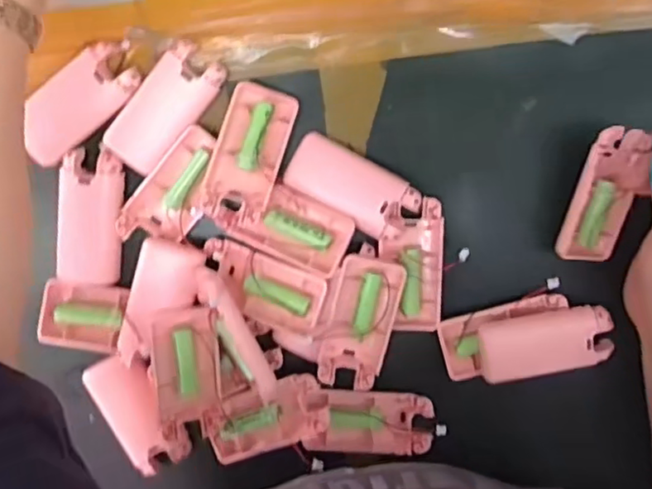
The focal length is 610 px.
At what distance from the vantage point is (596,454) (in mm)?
505

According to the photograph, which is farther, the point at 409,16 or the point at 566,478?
the point at 566,478

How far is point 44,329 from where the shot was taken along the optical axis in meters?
0.450

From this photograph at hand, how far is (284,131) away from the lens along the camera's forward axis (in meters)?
0.424

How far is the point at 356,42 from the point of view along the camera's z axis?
420 mm

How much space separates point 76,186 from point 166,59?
11.0cm

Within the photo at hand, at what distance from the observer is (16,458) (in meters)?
0.279

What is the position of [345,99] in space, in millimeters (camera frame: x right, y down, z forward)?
(14, -105, 434)

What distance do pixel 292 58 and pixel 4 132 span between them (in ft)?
0.628

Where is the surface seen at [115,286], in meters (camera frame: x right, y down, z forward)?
(-0.152, 0.029, 0.450)

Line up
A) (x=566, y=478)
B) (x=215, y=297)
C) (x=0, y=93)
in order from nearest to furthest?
(x=0, y=93) → (x=215, y=297) → (x=566, y=478)

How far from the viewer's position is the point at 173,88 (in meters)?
0.417

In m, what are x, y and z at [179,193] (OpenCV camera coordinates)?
(-0.104, -0.037, 0.436)

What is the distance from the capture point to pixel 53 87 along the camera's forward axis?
0.422m

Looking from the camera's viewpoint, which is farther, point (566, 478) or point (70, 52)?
point (566, 478)

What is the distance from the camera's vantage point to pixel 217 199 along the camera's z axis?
0.419 meters

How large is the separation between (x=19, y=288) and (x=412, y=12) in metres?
0.300

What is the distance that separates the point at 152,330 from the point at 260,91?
180mm

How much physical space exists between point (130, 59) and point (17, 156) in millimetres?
124

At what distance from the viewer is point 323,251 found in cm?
42.0

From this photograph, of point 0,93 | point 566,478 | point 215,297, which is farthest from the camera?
point 566,478

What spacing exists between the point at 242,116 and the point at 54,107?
131mm
